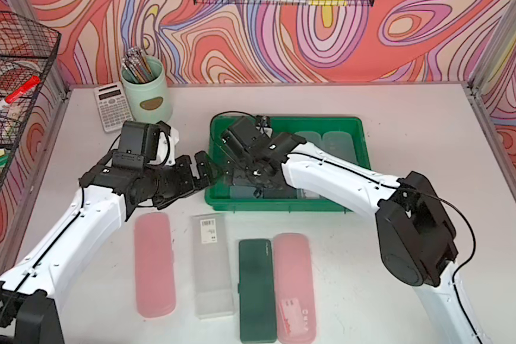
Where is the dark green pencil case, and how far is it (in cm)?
(256, 316), 82.0 cm
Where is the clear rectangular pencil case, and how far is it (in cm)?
(213, 236), 91.9 cm
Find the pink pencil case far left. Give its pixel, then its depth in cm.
(155, 281), 88.1 cm
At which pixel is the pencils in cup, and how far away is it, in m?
(136, 62), 1.041 m
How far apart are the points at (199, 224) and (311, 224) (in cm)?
24.6
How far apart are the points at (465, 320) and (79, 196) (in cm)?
55.7
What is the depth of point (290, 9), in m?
1.092
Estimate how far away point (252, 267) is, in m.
0.879
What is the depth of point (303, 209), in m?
0.972
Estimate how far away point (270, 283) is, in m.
0.858
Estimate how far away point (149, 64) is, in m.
1.084
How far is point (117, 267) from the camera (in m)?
0.905
